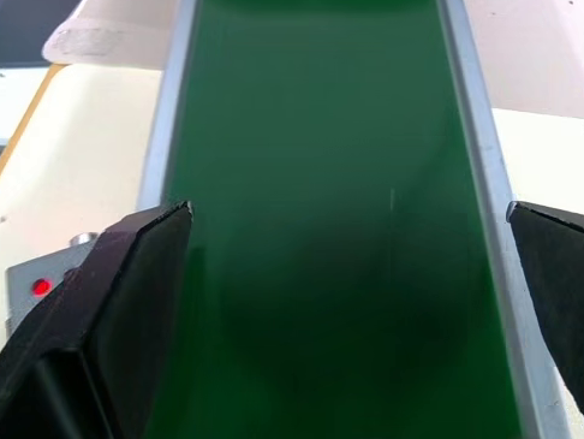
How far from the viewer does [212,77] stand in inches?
5.75

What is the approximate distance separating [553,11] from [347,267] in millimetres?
221

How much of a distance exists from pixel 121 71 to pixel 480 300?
190mm

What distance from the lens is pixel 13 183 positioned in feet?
0.684

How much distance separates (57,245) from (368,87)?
5.54 inches

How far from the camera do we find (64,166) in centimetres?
21.0

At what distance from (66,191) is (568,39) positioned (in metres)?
0.254

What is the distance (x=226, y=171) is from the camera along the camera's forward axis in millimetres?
125

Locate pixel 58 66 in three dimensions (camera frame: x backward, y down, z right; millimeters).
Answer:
(-233, -75, -115)

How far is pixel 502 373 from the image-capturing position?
0.328 feet

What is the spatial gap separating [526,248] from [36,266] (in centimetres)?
14.3

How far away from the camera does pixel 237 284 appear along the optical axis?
0.110m

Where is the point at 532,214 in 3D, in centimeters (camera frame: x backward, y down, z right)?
(-9.4, -0.1, 4.9)

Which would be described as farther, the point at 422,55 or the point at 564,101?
the point at 564,101

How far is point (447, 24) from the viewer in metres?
0.150

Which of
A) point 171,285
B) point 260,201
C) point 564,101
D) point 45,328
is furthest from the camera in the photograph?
point 564,101

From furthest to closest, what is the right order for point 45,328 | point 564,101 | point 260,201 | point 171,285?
point 564,101 > point 260,201 > point 171,285 > point 45,328

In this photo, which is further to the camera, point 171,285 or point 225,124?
point 225,124

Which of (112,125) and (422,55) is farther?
(112,125)

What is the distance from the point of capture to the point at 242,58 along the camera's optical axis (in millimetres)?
146

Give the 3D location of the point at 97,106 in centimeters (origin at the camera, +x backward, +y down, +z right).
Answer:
(-21.9, -5.2, -8.9)

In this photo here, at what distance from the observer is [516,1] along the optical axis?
0.808 ft

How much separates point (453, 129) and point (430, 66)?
24mm
